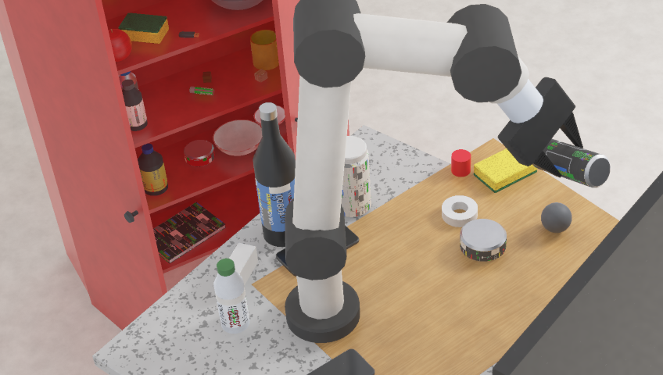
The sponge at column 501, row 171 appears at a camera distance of 2.28 m.
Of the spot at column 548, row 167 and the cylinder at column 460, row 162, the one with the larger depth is the cylinder at column 460, row 162.
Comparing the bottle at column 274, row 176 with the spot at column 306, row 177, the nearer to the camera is the spot at column 306, row 177.
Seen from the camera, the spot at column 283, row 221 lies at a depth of 2.16 m.
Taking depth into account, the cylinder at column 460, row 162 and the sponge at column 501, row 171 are 0.08 m apart.
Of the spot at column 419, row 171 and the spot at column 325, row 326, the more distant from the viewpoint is the spot at column 419, row 171.
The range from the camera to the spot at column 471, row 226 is 2.16 m.
